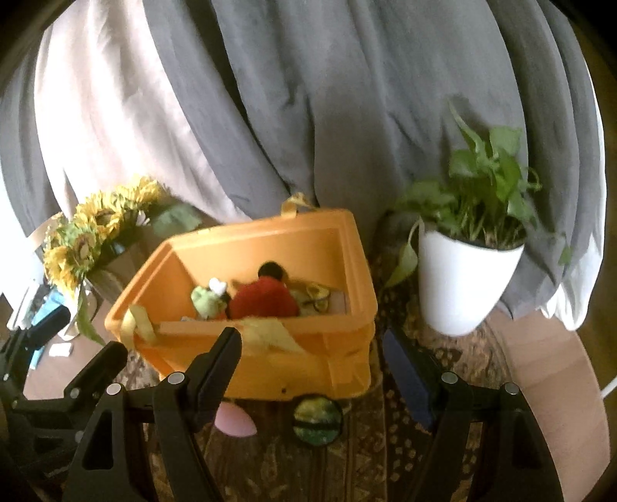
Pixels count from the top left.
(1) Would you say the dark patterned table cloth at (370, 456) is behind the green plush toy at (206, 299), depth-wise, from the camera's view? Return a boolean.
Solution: False
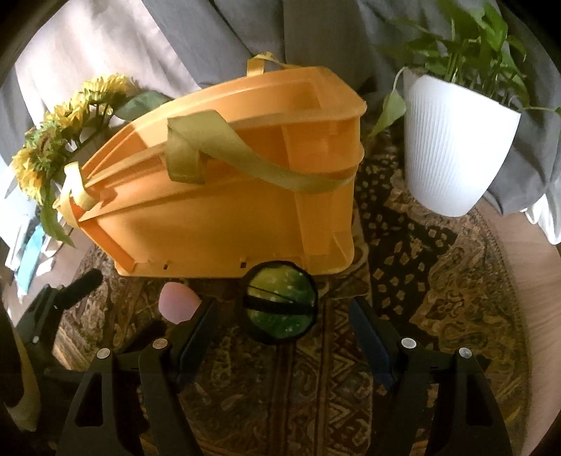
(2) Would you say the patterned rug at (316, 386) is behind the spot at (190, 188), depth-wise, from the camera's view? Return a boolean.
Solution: True
